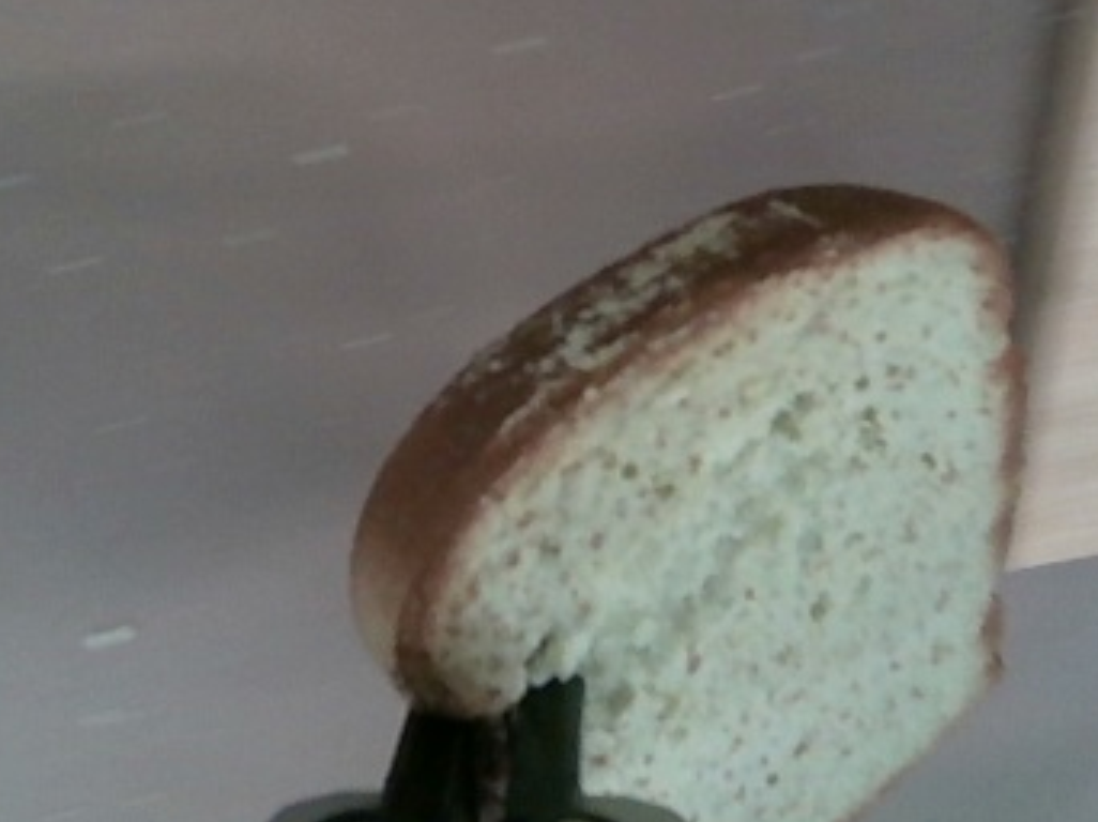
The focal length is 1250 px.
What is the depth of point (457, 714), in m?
0.147
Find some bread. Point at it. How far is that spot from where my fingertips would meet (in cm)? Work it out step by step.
Where the fingertips would meet: at (504, 749), depth: about 16.4 cm
Bread: at (717, 492), depth: about 16.2 cm
Forward = object depth - fingertip depth = 16.2 - 16.4 = -0.2 cm
Right of the fingertips: about 2.8 cm
Down from the fingertips: about -3.4 cm
Total distance = sqrt(forward^2 + right^2 + down^2) = sqrt((-0.2)^2 + 2.8^2 + (-3.4)^2) = 4.4 cm
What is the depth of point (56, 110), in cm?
28.7
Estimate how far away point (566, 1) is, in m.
0.296
